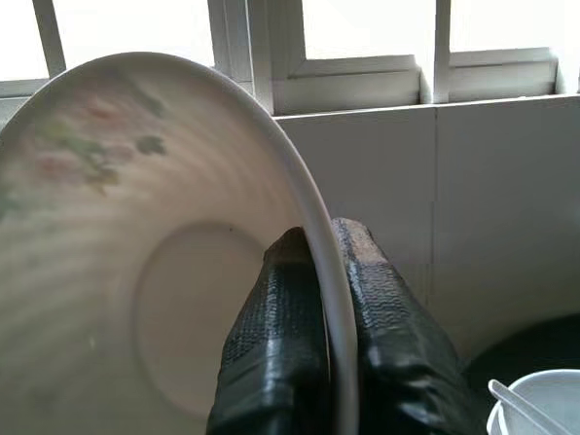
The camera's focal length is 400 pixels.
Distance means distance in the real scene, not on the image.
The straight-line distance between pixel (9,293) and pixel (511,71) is 50 cm.
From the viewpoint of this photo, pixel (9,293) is 13 cm away.
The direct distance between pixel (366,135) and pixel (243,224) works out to 25 cm.
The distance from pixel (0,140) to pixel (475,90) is 46 cm.
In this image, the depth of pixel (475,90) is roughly 44 cm.
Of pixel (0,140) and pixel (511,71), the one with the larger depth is pixel (511,71).
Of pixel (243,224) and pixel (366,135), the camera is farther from pixel (366,135).
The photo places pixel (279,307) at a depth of 6 cm.
